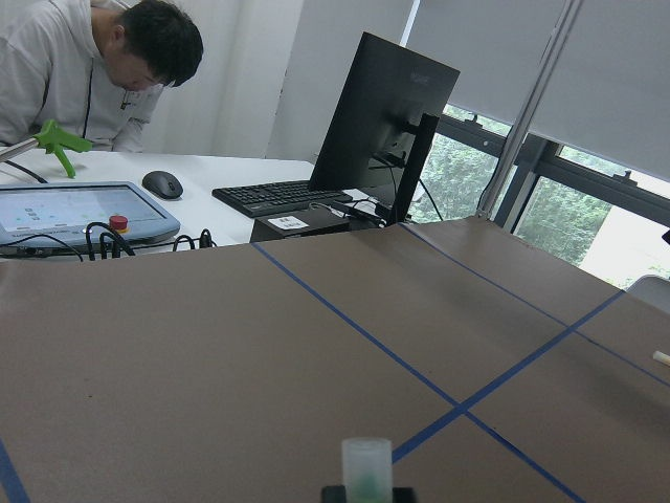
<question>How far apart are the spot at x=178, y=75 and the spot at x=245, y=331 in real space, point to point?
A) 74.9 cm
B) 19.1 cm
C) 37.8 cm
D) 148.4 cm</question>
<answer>A)</answer>
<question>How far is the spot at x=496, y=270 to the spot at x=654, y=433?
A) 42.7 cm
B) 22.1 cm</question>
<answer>A)</answer>
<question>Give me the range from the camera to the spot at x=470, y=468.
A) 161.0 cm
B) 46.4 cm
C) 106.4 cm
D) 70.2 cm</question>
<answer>B)</answer>
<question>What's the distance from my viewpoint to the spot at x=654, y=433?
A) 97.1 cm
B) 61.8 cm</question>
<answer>B)</answer>
